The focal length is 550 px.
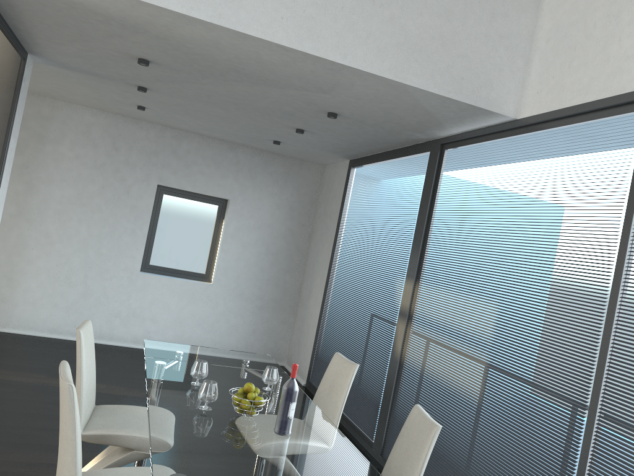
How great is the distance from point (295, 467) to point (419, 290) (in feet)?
7.88

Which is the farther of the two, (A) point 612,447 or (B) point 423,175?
(B) point 423,175

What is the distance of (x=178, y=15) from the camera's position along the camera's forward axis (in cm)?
296

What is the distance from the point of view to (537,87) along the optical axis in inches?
137

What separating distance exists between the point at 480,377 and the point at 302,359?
3.45 m

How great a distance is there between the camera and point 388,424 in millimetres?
4487

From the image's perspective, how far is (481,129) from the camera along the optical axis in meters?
3.99

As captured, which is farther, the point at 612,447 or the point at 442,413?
the point at 442,413

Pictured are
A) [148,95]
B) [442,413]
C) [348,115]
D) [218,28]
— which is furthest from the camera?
[148,95]

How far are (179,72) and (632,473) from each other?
372 cm

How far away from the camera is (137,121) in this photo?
656cm

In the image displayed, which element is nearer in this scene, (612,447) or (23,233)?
(612,447)

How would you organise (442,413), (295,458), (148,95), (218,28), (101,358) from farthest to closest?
(101,358)
(148,95)
(442,413)
(218,28)
(295,458)

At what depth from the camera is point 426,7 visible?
337 centimetres

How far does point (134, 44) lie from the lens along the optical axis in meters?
3.63

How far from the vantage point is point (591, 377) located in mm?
2717

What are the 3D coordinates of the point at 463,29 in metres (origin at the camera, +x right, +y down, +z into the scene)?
(0.92, -1.31, 3.46)

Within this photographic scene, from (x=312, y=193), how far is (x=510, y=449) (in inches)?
184

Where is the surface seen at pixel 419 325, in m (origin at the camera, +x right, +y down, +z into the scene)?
(0.81, 0.69, 4.34)

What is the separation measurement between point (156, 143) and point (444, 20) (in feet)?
13.9

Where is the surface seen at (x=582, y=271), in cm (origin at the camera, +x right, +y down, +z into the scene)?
(140, 17, 290)

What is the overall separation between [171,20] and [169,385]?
2.01 meters

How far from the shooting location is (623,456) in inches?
96.3
